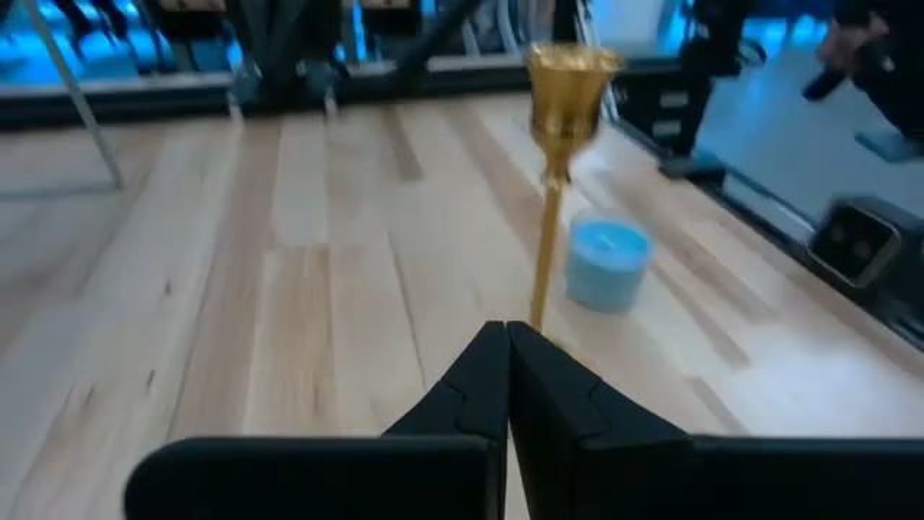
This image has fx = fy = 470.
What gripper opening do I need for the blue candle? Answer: 1.8 inches
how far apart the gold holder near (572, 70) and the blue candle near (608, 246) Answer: 6.3 inches
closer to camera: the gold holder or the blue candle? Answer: the gold holder
